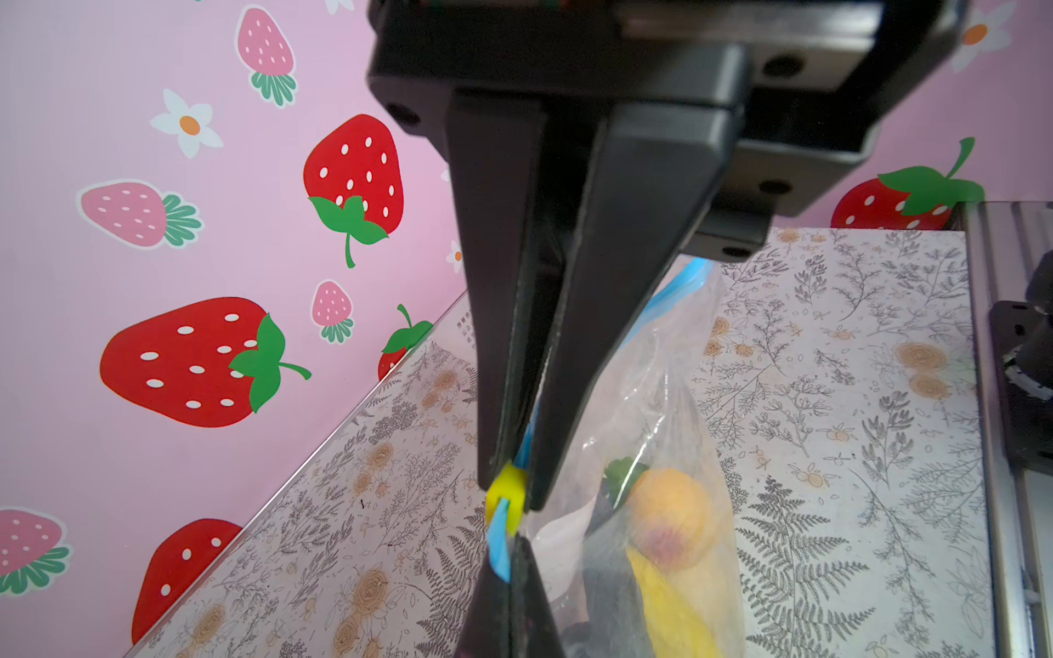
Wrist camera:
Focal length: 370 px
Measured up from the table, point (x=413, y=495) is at 0.0 cm.
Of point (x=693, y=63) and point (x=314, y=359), point (x=314, y=359) is lower.
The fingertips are 30.6 cm off the table.
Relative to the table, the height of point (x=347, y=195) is 25.8 cm.
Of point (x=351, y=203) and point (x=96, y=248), point (x=351, y=203) is lower.
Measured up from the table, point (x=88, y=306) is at 31.3 cm.
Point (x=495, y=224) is 37.2 cm above the table.
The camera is 40.2 cm above the table.
